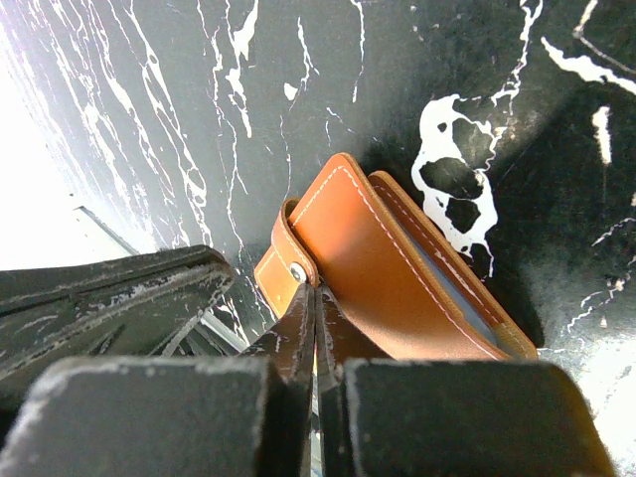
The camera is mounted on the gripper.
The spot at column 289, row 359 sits 3.1 inches from the camera.
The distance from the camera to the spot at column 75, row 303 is 4.0 inches.
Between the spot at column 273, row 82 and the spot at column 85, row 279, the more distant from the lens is the spot at column 273, row 82.
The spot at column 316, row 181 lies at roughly 4.8 inches from the camera.
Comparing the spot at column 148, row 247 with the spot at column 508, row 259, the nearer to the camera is the spot at column 508, row 259.
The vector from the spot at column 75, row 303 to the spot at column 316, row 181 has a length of 3.0 inches.
